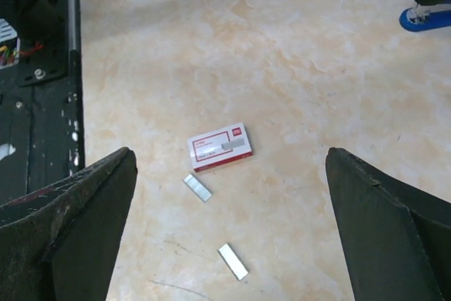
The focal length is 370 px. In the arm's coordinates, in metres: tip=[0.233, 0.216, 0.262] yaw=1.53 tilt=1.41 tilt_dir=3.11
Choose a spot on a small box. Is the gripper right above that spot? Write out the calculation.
Small box: at (220, 146)
Spot straight below the gripper: (260, 256)
Offset right in the image ~ -0.042 m
Offset up in the image ~ 0.116 m
Image right, in the arm's axes = (cos(yaw), sin(yaw)) = (cos(1.53), sin(1.53)) = (0.041, 0.999)
Image up, in the arm's axes = (-sin(yaw), cos(yaw)) = (-0.999, 0.041)
Move = offset right * image right + offset up * image up = -0.042 * (0.041, 0.999) + 0.116 * (-0.999, 0.041) = (-0.118, -0.037) m
Target = tip + move = (0.233, 0.216) + (-0.118, -0.037) = (0.115, 0.179) m
Distance to move = sqrt((-0.118)**2 + (-0.037)**2) = 0.124 m
Lined up (within 0.02 m)? 0.124 >= 0.02, so no
